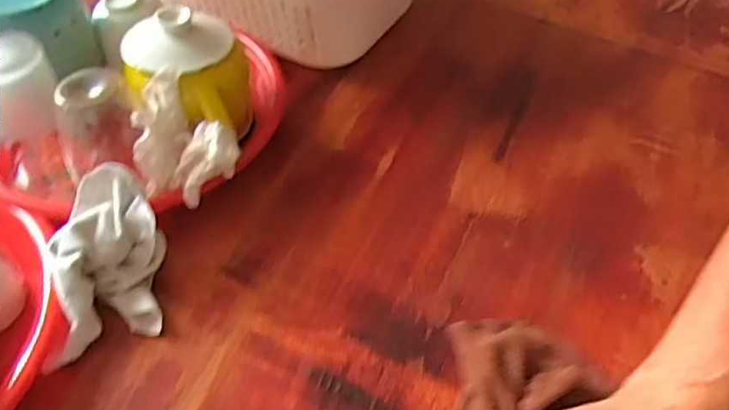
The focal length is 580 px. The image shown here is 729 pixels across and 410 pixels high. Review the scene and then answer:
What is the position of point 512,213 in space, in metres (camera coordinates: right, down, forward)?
(0.116, 0.006, 0.459)

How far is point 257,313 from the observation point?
0.398 m

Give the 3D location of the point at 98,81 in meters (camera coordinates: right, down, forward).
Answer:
(-0.184, -0.086, 0.402)

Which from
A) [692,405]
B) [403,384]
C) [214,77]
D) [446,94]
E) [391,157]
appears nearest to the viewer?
[692,405]

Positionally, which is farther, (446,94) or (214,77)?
(446,94)

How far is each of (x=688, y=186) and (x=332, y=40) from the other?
33.9 centimetres

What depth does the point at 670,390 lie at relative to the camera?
0.309 meters

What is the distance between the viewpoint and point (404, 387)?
366 mm

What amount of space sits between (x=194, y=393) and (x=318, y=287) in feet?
0.352

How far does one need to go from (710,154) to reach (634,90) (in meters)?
0.094

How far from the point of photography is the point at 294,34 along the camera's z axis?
1.765 feet

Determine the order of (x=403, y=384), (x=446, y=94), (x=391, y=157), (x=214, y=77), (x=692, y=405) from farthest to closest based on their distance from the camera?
(x=446, y=94), (x=391, y=157), (x=214, y=77), (x=403, y=384), (x=692, y=405)

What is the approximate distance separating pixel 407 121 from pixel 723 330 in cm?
30.1

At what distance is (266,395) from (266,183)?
17.5cm

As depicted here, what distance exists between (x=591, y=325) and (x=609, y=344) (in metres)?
0.016

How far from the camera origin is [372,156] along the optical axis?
49.5cm

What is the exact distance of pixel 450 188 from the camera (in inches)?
18.75

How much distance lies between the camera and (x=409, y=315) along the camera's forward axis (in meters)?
0.398

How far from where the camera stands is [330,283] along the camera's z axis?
414 millimetres

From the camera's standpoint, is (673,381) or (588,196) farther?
(588,196)

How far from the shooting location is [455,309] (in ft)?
1.313

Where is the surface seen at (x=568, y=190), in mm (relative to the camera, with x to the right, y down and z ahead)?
(165, -12, 471)

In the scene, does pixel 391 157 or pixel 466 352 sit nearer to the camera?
pixel 466 352
